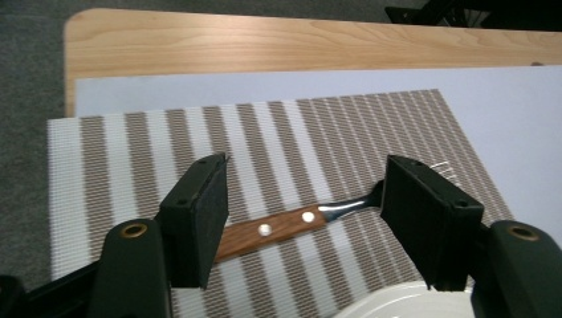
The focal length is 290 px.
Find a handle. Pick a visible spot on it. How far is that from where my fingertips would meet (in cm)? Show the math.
Where the fingertips would meet: at (305, 178), depth: about 11.4 cm
Handle: at (252, 235), depth: about 15.1 cm
Ahead = object depth - fingertip depth = 15.1 - 11.4 = 3.7 cm
Right of the fingertips: about -2.5 cm
Down from the fingertips: about 3.3 cm
Total distance = sqrt(ahead^2 + right^2 + down^2) = sqrt(3.7^2 + (-2.5)^2 + 3.3^2) = 5.6 cm
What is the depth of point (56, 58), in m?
0.907
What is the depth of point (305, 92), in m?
0.219
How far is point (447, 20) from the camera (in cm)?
157.4
